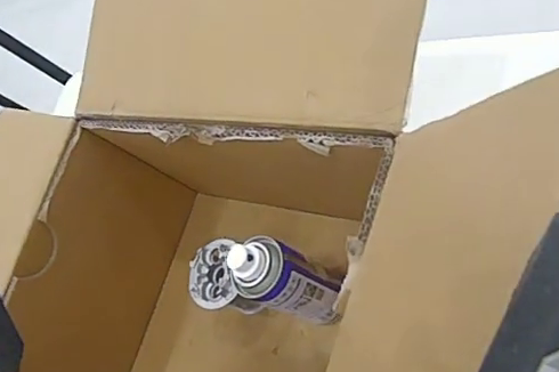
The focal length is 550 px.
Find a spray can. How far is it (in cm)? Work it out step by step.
Pixel: (270, 274)
Endpoints: (268, 310), (297, 253)
Span in the image = √((297 - 268)² + (310 - 253)²) = 64 px
True span ≈ 4.2 cm
Distance = focal length × true span / span in the image = 550 × 4.2 / 64 = 36.1 cm
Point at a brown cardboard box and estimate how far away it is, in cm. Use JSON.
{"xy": [245, 86], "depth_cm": 33.1}
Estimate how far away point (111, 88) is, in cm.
42.3
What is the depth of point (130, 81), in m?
0.408
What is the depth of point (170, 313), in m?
0.531
